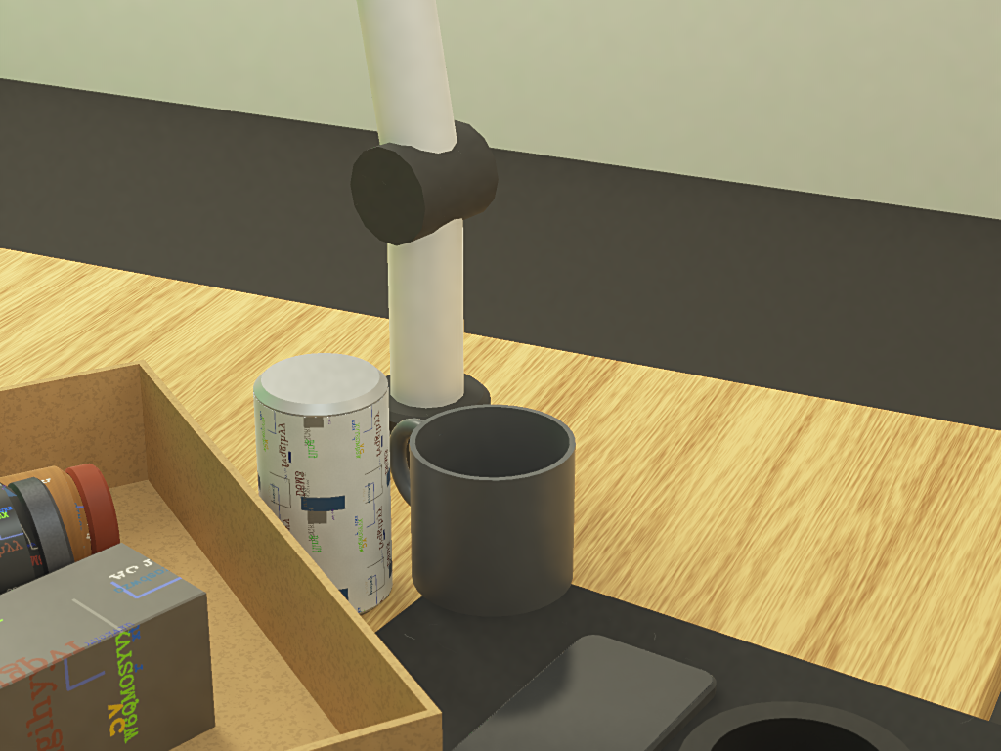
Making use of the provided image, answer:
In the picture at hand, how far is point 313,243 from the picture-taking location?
3.22 metres

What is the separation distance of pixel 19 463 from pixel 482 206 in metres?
0.29

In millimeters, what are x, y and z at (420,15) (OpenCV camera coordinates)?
(-42, -191, 1127)

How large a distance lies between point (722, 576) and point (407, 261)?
0.803ft

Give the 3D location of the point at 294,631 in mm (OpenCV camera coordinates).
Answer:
(-97, 121, 1007)

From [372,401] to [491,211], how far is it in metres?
2.33

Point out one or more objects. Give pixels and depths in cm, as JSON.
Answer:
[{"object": "mug", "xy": [488, 519], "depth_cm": 104.9}]

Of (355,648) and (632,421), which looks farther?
(632,421)

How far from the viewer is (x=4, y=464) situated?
1.15 m

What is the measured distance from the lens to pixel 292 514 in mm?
1040

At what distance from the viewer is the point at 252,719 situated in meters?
0.99

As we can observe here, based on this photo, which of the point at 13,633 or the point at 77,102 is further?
the point at 77,102

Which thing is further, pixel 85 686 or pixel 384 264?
pixel 384 264

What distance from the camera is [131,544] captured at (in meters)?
1.13

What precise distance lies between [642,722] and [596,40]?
8.480ft

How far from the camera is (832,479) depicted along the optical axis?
120.6 centimetres

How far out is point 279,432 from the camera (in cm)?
102.4

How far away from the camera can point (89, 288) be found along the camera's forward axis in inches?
57.14
